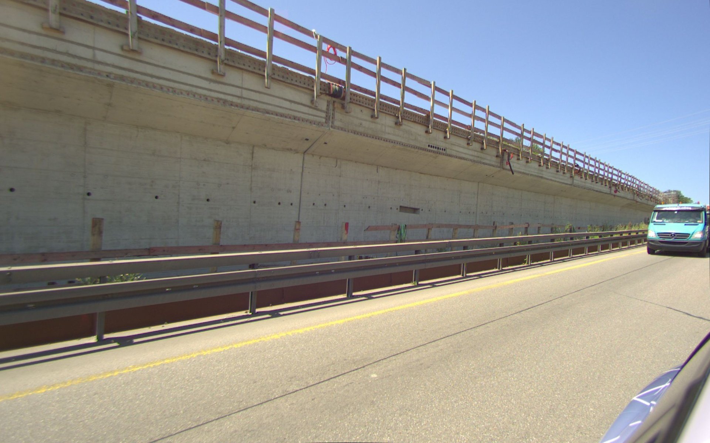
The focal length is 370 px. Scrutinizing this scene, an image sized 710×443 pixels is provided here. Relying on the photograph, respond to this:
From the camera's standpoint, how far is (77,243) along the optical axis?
23.4 ft

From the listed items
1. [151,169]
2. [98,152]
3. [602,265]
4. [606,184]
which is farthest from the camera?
[606,184]

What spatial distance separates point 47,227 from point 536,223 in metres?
18.8

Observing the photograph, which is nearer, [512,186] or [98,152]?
[98,152]

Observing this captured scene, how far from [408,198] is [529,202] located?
11017 millimetres

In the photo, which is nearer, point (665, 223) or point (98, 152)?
point (98, 152)

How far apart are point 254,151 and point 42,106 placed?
4262mm

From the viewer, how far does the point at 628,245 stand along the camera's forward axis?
21035mm

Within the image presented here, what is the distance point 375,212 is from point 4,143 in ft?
30.6

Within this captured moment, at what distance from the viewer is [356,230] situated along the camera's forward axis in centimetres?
1205

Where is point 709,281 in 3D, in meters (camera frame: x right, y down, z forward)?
(8.68, 1.50, 8.88)

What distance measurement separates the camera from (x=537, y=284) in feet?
27.5

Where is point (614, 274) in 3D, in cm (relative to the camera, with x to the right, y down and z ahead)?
(710, 148, 985)

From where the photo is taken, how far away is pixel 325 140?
10.3 m

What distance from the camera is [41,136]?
671 centimetres

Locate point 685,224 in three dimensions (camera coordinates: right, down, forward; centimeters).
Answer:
(1436, 29, 1574)

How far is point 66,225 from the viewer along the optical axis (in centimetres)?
701

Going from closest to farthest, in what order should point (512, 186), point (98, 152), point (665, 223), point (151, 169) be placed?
point (98, 152) → point (151, 169) → point (665, 223) → point (512, 186)

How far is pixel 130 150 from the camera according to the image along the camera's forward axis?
301 inches

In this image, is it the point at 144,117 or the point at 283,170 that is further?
the point at 283,170

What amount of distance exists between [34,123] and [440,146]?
11187 millimetres

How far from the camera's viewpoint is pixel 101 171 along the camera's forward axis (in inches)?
289

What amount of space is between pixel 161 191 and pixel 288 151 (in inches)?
135
